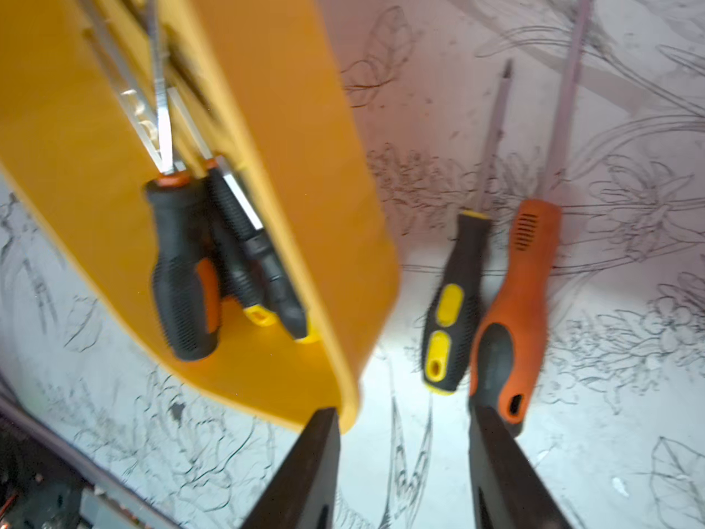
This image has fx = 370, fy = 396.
Query: When listing objects in order starting from the image's left edge, does the orange screwdriver at (520, 289) come after or before the gripper?
Result: after
Query: If the orange screwdriver at (520, 289) were moved to the opposite side of the gripper, would it then be to the right of the gripper from the camera's view?
Result: no
